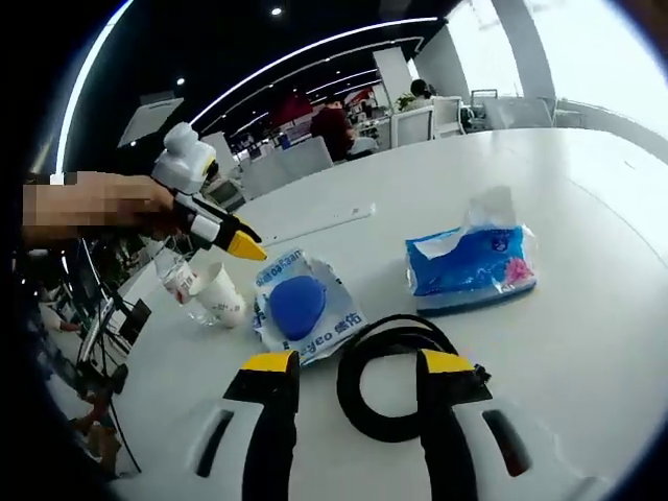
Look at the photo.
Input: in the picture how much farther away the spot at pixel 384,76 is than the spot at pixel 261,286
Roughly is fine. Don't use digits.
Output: Three hundred thirty-eight centimetres.
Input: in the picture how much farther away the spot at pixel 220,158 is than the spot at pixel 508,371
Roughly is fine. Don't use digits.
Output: Three hundred seventy-three centimetres.
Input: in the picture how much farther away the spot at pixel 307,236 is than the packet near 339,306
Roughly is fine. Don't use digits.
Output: Twenty-one centimetres.
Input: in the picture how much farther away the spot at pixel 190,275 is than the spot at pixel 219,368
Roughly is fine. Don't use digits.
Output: Five centimetres.
